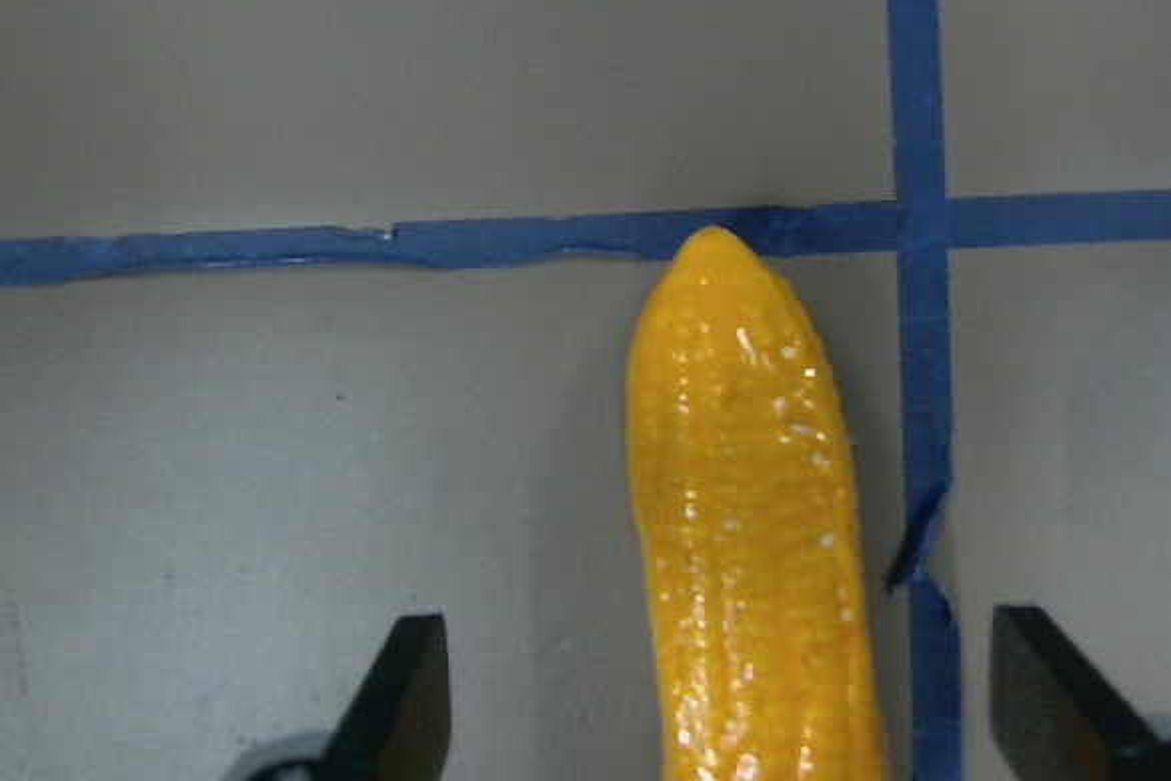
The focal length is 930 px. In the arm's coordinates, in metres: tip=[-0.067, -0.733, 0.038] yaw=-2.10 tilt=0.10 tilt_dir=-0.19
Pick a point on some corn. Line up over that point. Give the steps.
Corn: pixel (741, 459)
Going straight down, the gripper lands at: (715, 642)
Gap right in the picture: about 0.004 m
Gap up in the picture: about 0.033 m
Picture right, in the arm's axes = (cos(yaw), sin(yaw)) = (cos(-2.10), sin(-2.10)) = (-0.505, -0.863)
Picture up, in the arm's axes = (-sin(yaw), cos(yaw)) = (0.863, -0.505)
Move = gap right * picture right + gap up * picture up = 0.004 * (-0.505, -0.863) + 0.033 * (0.863, -0.505) = (0.026, -0.020) m
Target = tip + move = (-0.067, -0.733) + (0.026, -0.020) = (-0.041, -0.753) m
Distance to move = sqrt(0.026^2 + (-0.020)^2) = 0.033 m
Lined up already (within 0.02 m)? 0.033 >= 0.02, so no
